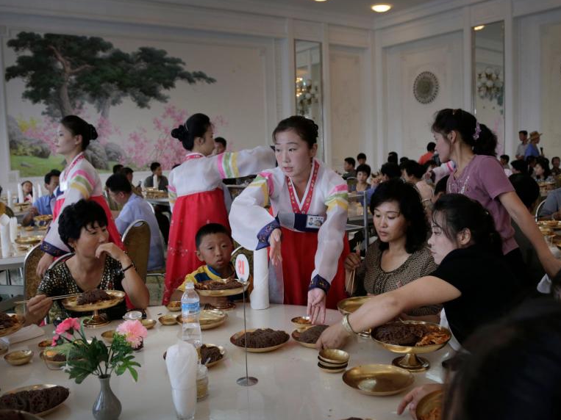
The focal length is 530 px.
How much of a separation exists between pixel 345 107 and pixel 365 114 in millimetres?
658

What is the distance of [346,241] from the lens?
3.02 meters

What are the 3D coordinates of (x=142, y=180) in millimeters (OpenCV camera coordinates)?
(-2664, -574, 10282)

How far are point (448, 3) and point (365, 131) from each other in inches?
138

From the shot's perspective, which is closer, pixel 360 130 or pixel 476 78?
pixel 476 78

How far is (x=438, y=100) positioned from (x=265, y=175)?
33.7ft

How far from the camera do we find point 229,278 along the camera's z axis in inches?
107

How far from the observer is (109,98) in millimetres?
9915

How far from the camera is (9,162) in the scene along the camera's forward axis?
9038mm

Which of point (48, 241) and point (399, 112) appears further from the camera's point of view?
point (399, 112)

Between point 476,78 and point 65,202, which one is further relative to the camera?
point 476,78

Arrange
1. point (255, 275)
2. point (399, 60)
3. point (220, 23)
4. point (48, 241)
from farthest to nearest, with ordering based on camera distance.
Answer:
point (399, 60)
point (220, 23)
point (48, 241)
point (255, 275)

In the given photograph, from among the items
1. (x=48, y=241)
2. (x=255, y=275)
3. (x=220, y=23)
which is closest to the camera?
(x=255, y=275)

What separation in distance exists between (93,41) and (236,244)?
6954 mm

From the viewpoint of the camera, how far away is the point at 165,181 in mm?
9522

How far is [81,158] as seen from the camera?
3.60m

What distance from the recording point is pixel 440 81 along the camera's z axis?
1194 cm

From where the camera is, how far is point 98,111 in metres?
9.83

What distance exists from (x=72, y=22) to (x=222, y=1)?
2929mm

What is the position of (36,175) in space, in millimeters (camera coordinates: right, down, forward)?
(-4227, -604, 9266)

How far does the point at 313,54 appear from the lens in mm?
12148

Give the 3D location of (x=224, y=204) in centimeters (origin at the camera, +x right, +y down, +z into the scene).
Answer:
(-43, -4, 408)

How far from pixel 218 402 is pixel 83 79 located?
30.2ft
